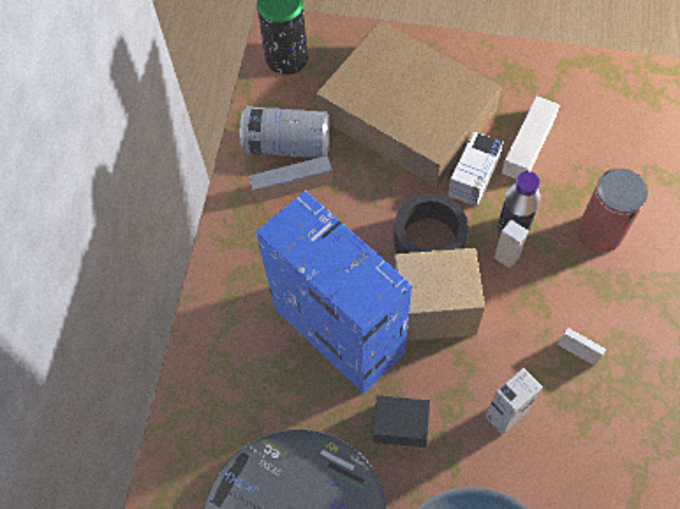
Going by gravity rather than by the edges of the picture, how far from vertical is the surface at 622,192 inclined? Approx. 90°
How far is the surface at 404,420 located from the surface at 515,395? Approx. 15 centimetres
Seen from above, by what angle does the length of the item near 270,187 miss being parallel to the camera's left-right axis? Approx. 17°
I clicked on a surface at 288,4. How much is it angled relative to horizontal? Approx. 2°
